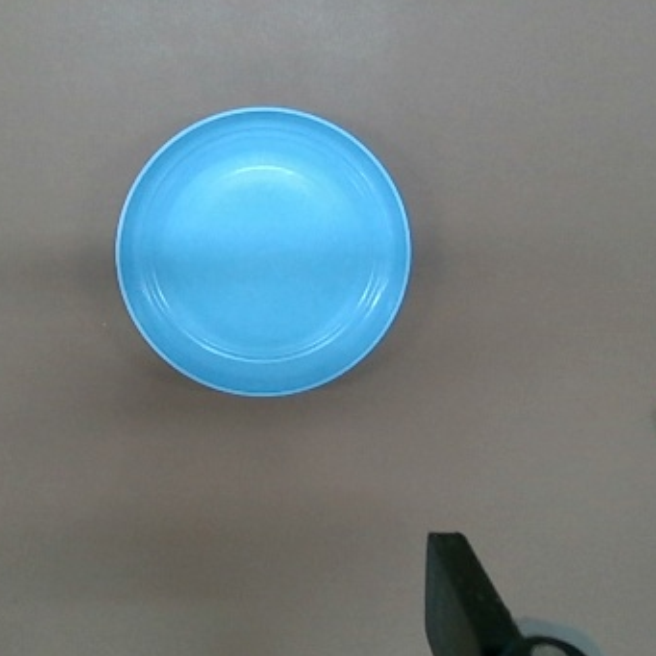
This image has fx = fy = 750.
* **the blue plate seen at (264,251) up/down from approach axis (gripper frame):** Up: 4.3 centimetres.
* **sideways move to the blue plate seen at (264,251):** Right: 1.5 centimetres.
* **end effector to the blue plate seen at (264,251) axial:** 36.1 centimetres.
